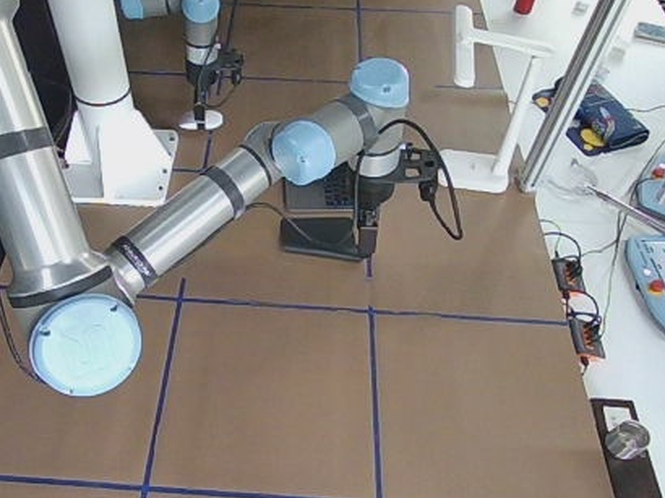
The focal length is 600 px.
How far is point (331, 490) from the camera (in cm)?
102.0
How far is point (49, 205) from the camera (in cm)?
61.7
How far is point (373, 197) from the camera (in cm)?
90.9
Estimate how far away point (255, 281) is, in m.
1.282
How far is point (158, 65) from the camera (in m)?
1.741
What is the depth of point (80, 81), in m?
1.242
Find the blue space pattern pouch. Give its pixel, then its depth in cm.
(600, 124), 171.5 cm
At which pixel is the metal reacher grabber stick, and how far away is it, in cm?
(579, 179), 161.8 cm
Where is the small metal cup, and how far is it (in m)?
(628, 438), 1.082 m
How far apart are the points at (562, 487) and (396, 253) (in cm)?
57.3
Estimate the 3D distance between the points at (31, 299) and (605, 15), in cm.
111.9
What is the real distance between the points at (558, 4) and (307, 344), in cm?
183.5
